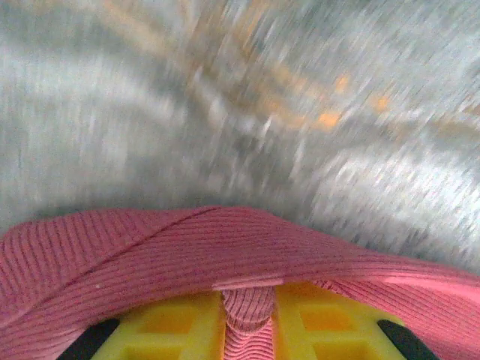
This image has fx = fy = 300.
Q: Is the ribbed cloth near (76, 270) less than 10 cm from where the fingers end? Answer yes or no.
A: yes
